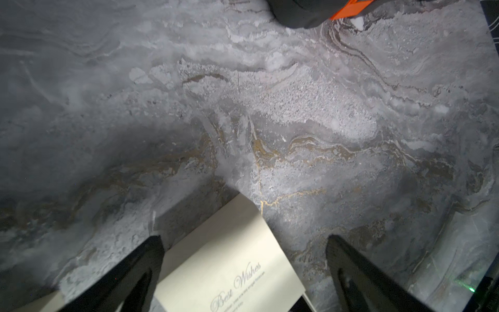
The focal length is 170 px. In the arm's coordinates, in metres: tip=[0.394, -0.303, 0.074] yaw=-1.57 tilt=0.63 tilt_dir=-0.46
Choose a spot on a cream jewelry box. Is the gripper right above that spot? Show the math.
Cream jewelry box: pixel (230, 256)
Where the gripper would land: (234, 229)
Gap right in the image ≈ -0.003 m
Gap up in the image ≈ -0.016 m
Image right, in the arm's axes = (cos(yaw), sin(yaw)) = (cos(-1.57), sin(-1.57)) = (0.001, -1.000)
Image up, in the arm's axes = (-sin(yaw), cos(yaw)) = (1.000, 0.001)
Move = gap right * image right + gap up * image up = -0.003 * (0.001, -1.000) + (-0.016) * (1.000, 0.001) = (-0.016, 0.003) m
New position = tip + move = (0.394, -0.303) + (-0.016, 0.003) = (0.378, -0.300) m
Length of the move = sqrt((-0.016)^2 + 0.003^2) = 0.016 m
Lined up (within 0.02 m)? 0.016 < 0.02, so yes
